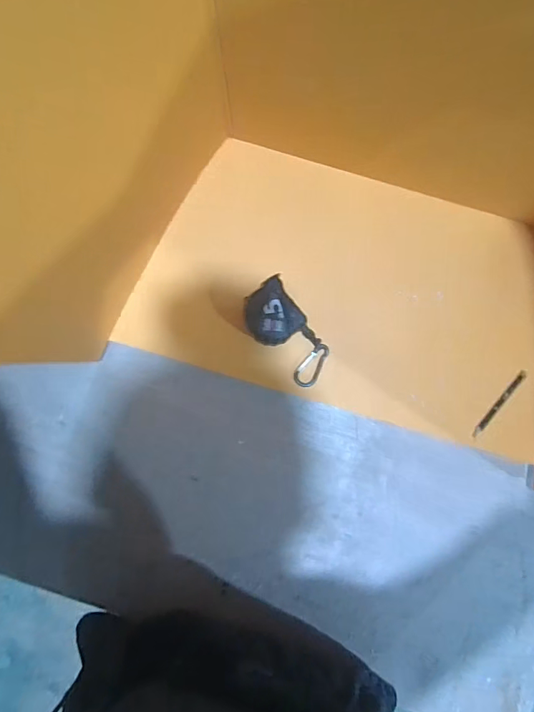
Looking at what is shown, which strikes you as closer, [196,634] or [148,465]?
[196,634]

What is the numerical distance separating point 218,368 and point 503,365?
0.36 meters

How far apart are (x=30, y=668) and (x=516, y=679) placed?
1467 millimetres

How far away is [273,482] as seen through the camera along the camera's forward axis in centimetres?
58.0

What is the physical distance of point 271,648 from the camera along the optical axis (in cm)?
52.0

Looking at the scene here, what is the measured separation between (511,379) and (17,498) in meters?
0.65

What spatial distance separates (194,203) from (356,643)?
59.4cm

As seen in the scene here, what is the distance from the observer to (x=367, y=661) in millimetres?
574

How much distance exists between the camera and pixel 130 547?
0.58 m

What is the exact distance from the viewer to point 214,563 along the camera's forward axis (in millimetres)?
578

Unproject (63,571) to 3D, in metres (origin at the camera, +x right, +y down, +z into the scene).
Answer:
(-0.253, 0.268, 0.582)

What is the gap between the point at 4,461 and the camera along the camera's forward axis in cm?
58.6

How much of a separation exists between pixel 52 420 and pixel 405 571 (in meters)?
0.49

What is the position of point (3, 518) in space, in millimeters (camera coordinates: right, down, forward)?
(-333, 205, 594)

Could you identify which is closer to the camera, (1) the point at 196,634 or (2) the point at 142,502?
(1) the point at 196,634

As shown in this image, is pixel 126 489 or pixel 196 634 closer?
pixel 196 634

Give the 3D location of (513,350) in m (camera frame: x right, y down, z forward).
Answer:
(0.317, -0.007, 0.550)

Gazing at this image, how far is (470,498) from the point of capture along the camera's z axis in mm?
571

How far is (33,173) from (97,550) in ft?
1.54

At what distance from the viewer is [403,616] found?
1.885ft

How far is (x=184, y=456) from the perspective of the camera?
22.86 inches
